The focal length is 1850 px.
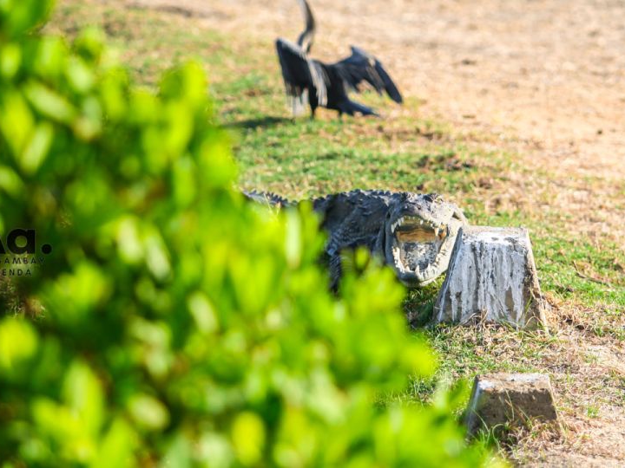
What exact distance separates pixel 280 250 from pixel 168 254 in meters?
0.19

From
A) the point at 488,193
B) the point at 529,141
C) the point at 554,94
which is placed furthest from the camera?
the point at 554,94

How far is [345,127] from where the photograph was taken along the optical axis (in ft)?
64.1

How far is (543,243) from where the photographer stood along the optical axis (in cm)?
1297

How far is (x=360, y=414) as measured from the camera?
2.82 meters

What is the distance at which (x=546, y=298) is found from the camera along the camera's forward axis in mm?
10703

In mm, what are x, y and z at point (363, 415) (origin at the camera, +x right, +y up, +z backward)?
(78, -278, -2832)

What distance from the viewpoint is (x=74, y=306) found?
2899 millimetres

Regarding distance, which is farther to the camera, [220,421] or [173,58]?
[173,58]

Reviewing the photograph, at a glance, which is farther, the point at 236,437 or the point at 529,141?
the point at 529,141

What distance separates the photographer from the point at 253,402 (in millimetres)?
2852

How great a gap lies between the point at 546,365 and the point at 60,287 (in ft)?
21.3

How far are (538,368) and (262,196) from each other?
341 cm

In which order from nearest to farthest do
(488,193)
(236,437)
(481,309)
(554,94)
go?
(236,437) < (481,309) < (488,193) < (554,94)

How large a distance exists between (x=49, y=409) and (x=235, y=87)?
1987cm

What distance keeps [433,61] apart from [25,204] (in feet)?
75.6

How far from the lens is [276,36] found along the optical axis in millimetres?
27160

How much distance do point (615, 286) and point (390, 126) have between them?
814 centimetres

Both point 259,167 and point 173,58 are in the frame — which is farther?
point 173,58

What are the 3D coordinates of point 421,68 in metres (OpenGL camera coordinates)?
(1.48, 2.25, -25.21)

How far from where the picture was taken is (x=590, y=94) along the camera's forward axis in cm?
2314

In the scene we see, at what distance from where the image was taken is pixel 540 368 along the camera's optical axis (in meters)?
9.13

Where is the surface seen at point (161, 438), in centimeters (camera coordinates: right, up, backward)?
(-25, -34, -304)
